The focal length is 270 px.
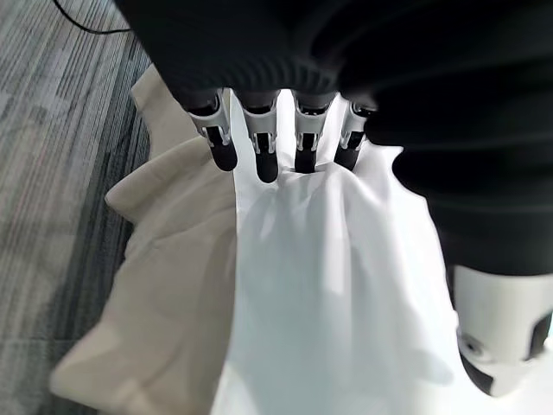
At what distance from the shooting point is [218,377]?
16.4 centimetres

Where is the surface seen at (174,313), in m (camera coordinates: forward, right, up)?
(0.197, -0.078, -0.066)

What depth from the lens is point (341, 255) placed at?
6.18 inches

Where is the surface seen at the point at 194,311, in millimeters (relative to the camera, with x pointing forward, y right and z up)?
(190, -61, -62)

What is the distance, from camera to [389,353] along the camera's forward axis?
0.471 feet

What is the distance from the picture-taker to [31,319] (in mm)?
393

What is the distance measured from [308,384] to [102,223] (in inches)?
19.50

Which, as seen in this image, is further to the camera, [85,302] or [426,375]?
[85,302]

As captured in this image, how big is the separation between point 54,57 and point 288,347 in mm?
719

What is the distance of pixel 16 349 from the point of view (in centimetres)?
37.3

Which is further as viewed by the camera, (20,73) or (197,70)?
(20,73)

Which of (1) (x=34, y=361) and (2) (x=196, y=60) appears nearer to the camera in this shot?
(2) (x=196, y=60)

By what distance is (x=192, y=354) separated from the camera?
178mm

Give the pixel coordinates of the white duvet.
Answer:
(328, 286)

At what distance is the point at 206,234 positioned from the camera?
0.692 feet

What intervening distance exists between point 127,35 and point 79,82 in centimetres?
20.9

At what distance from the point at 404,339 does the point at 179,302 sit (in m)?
0.151

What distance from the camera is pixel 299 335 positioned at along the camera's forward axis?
0.491 feet
